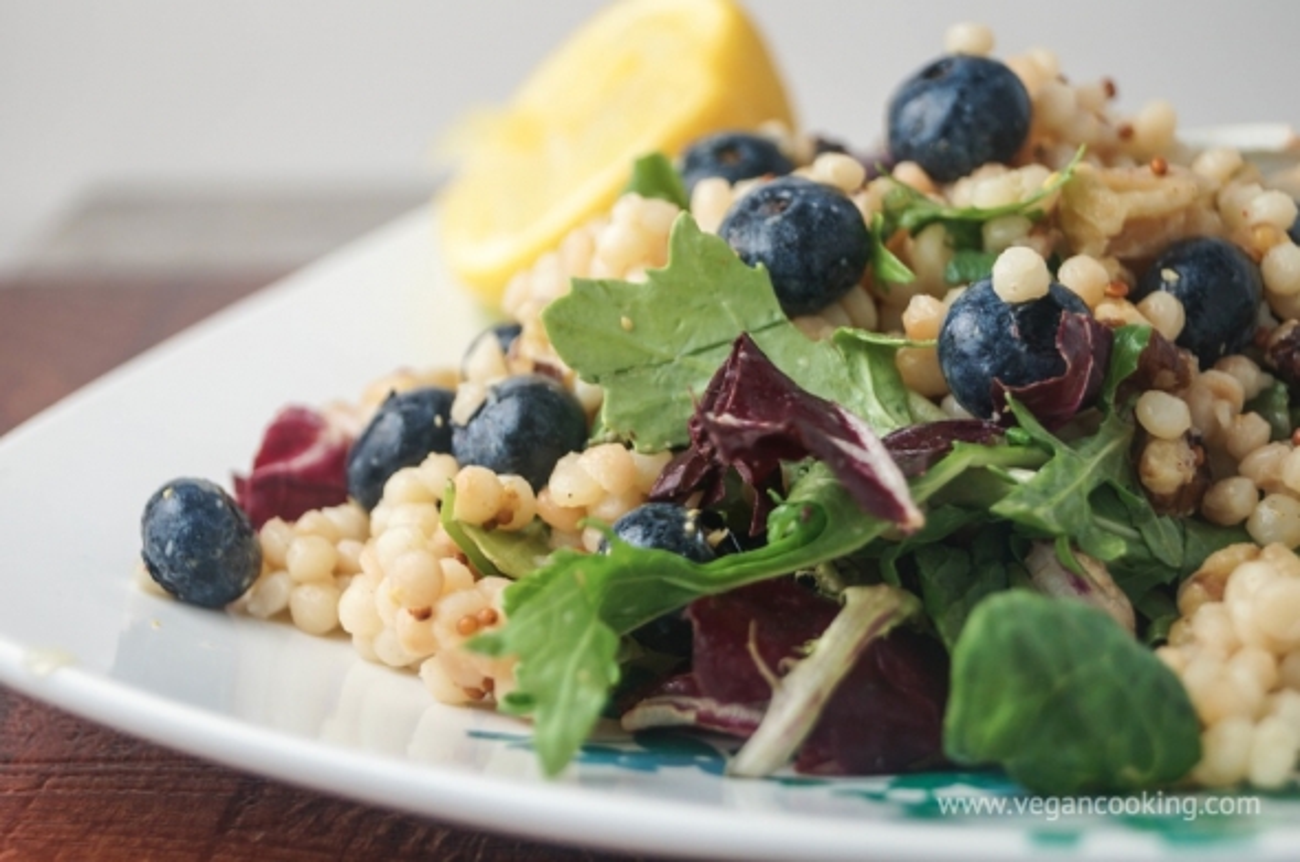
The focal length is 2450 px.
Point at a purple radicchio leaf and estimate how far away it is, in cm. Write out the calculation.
Position in the image: (774, 644)
Endpoints: (692, 658), (941, 713)
Size in the image = sqrt((941 - 692)**2 + (713 - 658)**2) = 255 px
Physical size ~ 2.3 cm
Depth = focal length * physical size / size in the image = 2450 * 2.3 / 255 = 22.1 cm
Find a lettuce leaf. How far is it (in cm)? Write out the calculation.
Position in the image: (659, 585)
Endpoints: (501, 704), (1034, 448)
Size in the image = sqrt((1034 - 501)**2 + (704 - 448)**2) = 591 px
Physical size ~ 5.4 cm
Depth = focal length * physical size / size in the image = 2450 * 5.4 / 591 = 22.4 cm
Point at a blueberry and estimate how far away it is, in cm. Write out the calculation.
Position in the image: (800, 241)
Endpoints: (741, 199), (858, 281)
Size in the image = sqrt((858 - 741)**2 + (281 - 199)**2) = 143 px
Physical size ~ 1.5 cm
Depth = focal length * physical size / size in the image = 2450 * 1.5 / 143 = 25.7 cm
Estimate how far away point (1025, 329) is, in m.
0.24
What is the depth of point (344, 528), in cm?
26.9
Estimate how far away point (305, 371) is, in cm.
34.1
